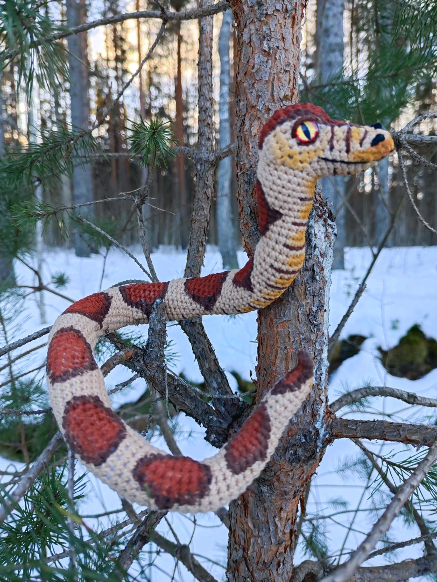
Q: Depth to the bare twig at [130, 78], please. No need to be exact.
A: About 18 inches
